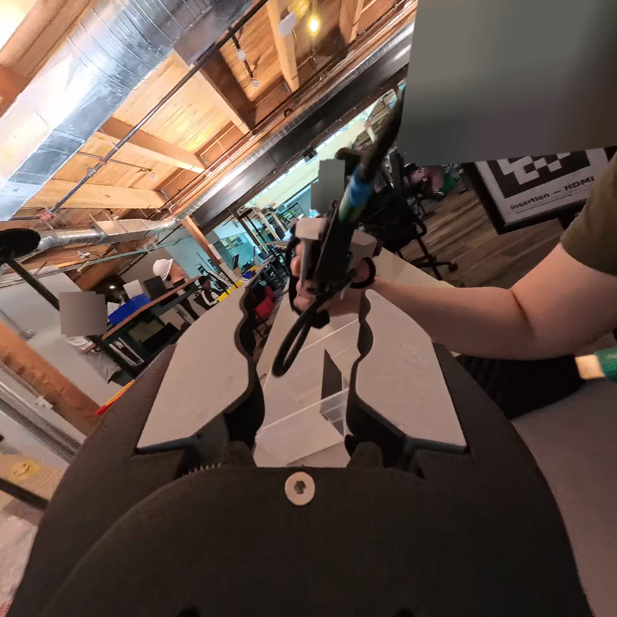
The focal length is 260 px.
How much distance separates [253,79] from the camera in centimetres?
421.4

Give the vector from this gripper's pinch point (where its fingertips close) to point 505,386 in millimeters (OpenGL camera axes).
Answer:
(261, -112, -198)

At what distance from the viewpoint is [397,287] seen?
0.323 m

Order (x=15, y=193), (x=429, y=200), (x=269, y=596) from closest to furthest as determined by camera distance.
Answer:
(x=269, y=596) → (x=15, y=193) → (x=429, y=200)

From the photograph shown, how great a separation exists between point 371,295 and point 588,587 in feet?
0.965

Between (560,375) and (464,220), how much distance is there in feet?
10.600

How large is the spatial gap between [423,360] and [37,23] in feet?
12.229

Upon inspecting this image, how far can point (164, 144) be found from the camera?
14.223 ft

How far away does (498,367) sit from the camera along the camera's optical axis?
370 mm

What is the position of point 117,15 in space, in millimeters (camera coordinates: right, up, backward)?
(-1185, 1819, -1609)

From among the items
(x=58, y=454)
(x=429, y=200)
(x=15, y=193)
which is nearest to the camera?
(x=15, y=193)

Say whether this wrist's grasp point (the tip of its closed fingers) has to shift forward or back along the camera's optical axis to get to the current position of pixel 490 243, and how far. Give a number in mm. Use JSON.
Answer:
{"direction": "forward", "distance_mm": 2041}

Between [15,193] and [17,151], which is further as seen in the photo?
[15,193]

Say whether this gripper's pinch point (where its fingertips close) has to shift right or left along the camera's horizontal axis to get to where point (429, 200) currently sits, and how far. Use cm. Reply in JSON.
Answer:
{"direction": "right", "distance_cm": 216.7}

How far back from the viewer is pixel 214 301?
466.2 centimetres

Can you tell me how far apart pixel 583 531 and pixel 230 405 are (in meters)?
0.335

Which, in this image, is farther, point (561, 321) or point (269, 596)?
point (561, 321)

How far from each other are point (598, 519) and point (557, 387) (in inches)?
5.30

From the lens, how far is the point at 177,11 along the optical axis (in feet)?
5.608

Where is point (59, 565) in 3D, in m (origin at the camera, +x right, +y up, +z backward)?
(-0.042, -0.044, -0.044)

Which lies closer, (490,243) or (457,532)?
(457,532)

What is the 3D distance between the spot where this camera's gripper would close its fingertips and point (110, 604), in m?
0.122

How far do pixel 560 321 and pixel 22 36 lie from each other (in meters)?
3.828

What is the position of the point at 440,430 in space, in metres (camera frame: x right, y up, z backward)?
(0.033, -0.030, -0.064)

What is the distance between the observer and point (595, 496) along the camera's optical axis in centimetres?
23.0

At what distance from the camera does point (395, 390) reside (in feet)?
0.242

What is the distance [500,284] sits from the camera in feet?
5.557
